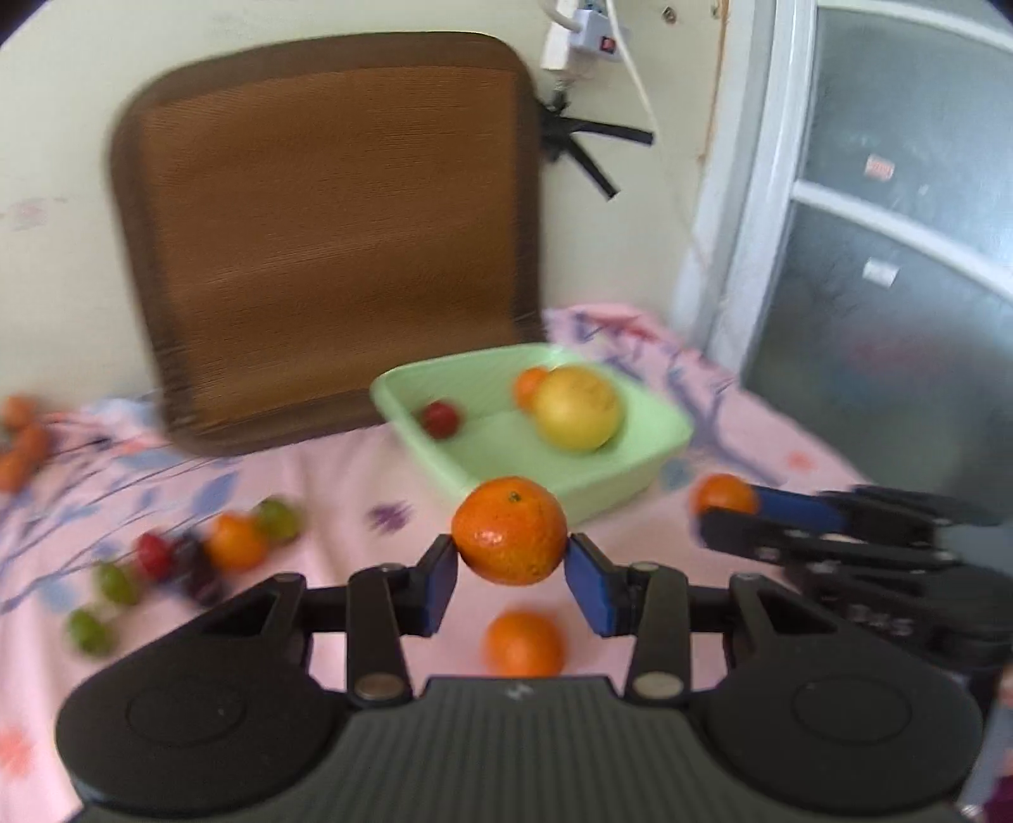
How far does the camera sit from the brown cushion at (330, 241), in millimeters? Estimated at 352 mm.
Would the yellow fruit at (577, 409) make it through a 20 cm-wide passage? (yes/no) Yes.
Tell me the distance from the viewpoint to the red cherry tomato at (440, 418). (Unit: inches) It's 13.3 in away.
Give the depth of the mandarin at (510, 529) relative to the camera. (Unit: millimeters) 138 mm, roughly.
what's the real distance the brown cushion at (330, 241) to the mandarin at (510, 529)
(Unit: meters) The distance is about 0.327 m.
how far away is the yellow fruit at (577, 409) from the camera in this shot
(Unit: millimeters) I'd estimate 318 mm.
